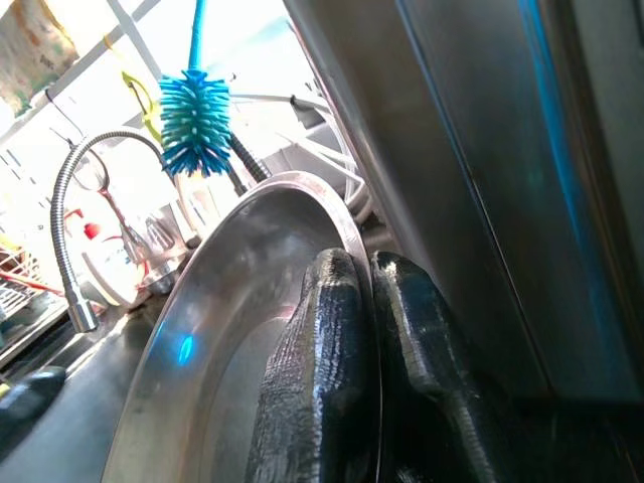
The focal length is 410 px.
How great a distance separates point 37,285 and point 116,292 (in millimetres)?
197

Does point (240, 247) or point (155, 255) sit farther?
point (155, 255)

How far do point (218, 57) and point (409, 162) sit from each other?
43.2 centimetres

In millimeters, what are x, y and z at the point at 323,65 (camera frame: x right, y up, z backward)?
(1, 66, -155)

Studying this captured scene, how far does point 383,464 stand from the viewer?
0.07 meters

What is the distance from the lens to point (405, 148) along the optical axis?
15.2 cm

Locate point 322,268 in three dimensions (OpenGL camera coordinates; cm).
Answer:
(0.0, -0.6, -8.2)

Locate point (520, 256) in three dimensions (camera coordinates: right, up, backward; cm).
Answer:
(7.7, -0.7, -15.4)

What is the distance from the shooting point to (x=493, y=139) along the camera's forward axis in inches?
5.33

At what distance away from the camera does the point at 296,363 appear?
0.205 ft

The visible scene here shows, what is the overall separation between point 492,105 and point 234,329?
6.42 inches

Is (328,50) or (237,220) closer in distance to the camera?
(328,50)

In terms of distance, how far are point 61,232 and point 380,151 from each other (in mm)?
429

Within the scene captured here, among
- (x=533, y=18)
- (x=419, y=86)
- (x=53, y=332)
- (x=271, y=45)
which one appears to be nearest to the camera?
(x=533, y=18)

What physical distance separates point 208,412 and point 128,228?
544 mm

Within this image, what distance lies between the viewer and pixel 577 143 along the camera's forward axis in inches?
4.98

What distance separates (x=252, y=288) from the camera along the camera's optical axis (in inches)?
8.33

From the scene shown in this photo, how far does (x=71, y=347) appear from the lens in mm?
685

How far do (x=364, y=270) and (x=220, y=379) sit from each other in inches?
5.92

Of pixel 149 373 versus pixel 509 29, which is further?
pixel 149 373

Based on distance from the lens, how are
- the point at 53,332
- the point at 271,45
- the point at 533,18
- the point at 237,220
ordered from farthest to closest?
the point at 53,332 > the point at 271,45 > the point at 237,220 > the point at 533,18

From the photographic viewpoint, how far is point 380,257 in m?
0.09

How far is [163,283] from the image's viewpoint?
65.3cm
